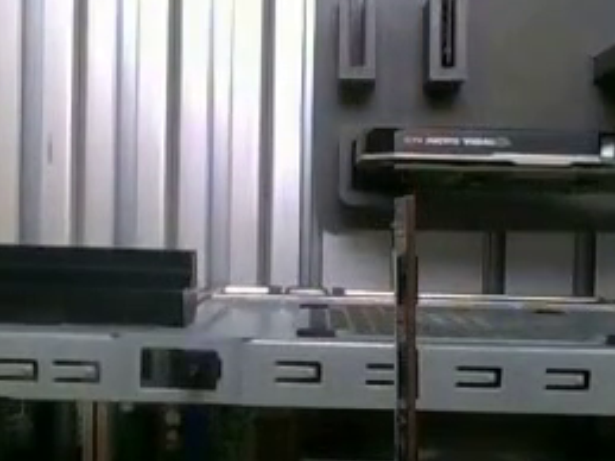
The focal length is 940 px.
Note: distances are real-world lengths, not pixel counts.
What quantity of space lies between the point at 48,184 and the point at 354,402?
21.7cm

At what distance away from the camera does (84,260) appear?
26.1 cm

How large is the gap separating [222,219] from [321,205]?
42 millimetres

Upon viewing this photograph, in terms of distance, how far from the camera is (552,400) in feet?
0.748

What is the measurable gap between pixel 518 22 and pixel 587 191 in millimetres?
77

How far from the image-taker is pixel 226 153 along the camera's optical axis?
39.9 centimetres

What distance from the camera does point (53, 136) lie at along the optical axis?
15.68 inches

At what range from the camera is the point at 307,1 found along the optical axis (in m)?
0.400

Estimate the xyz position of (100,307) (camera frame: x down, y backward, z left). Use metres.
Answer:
(0.020, -0.248, 0.054)

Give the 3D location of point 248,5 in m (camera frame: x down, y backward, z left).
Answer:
(-0.094, -0.399, 0.025)

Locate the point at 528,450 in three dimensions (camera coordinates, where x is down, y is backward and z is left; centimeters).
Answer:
(5.8, -24.4, -5.9)

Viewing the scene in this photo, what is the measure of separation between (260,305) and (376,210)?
8.2 centimetres

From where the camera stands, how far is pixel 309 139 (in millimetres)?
401

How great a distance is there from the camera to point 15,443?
1.266ft

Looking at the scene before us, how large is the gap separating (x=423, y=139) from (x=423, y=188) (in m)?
0.050

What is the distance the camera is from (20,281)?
0.254 meters

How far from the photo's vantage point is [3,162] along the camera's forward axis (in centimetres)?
39.8
